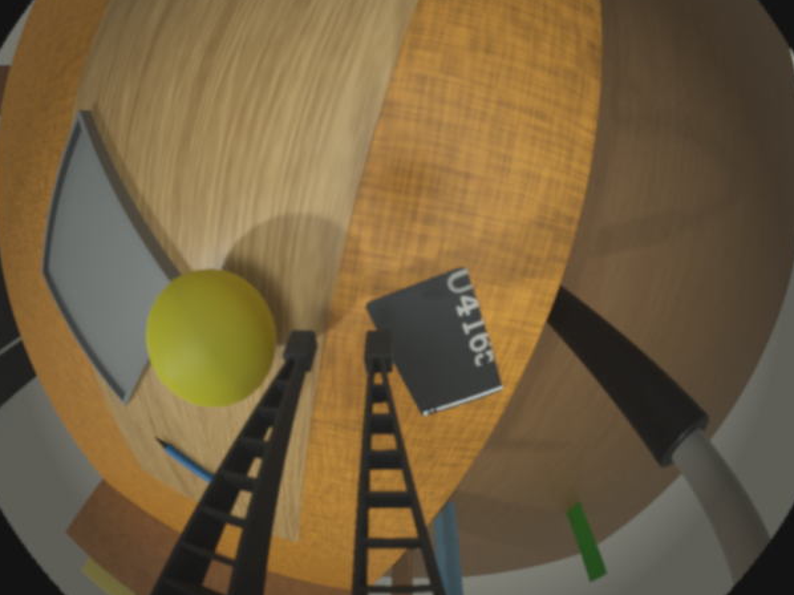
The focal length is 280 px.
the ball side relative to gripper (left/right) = Left.
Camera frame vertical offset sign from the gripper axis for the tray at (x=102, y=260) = Up.
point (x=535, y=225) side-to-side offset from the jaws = Right 9 cm.
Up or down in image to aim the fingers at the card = Down.
